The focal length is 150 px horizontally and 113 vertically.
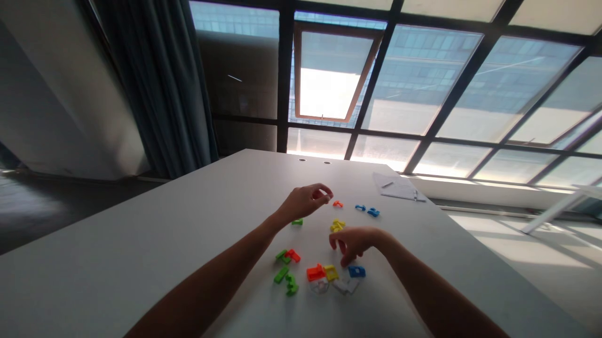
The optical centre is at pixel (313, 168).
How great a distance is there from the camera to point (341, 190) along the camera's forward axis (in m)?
0.767

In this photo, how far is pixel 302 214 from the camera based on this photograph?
29.8cm

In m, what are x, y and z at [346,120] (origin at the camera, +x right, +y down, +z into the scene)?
(0.455, -0.868, 2.000)

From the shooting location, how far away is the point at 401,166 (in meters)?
1.943

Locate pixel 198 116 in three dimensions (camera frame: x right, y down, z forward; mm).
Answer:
(-1147, -695, 1465)

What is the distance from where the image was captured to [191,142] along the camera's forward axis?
1554 mm

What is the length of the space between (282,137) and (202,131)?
0.839 meters

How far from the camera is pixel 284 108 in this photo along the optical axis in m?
1.535

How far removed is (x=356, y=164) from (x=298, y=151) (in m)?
0.922

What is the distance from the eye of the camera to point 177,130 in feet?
4.715

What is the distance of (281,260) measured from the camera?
35.8cm

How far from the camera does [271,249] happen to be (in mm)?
392

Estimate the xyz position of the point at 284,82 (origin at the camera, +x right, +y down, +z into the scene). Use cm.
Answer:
(-26.7, -106.6, 136.7)

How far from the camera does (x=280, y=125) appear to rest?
1641 mm

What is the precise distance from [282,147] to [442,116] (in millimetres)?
1767

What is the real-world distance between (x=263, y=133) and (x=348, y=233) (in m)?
1.691
